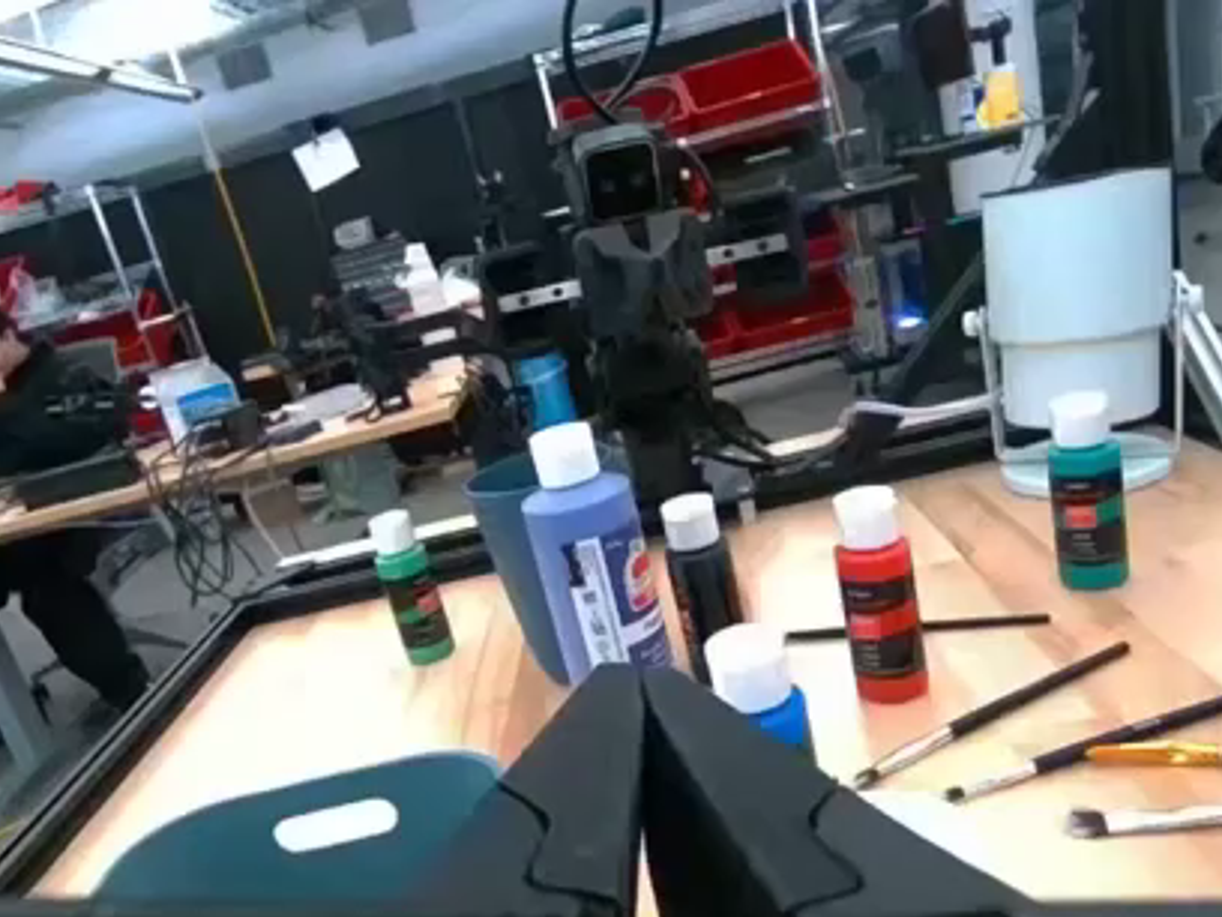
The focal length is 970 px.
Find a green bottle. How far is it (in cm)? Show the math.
Location: (402, 558)
Opposite edges: (385, 512), (435, 660)
Apparent size = √((435 − 385)² + (660 − 512)²) = 156 px
Actual size ≈ 10.2 cm
Distance = focal length × actual size ÷ apparent size = 970 × 10.2 ÷ 156 = 63.4 cm
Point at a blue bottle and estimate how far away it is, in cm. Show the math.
Location: (582, 510)
Opposite edges: (536, 566), (643, 536)
Apparent size = √((643 − 536)² + (566 − 536)²) = 111 px
Actual size ≈ 4.9 cm
Distance = focal length × actual size ÷ apparent size = 970 × 4.9 ÷ 111 = 42.8 cm
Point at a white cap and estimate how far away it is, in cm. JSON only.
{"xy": [747, 645], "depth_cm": 32.9}
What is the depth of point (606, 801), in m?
0.073
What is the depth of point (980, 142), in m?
3.567
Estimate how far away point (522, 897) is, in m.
0.059
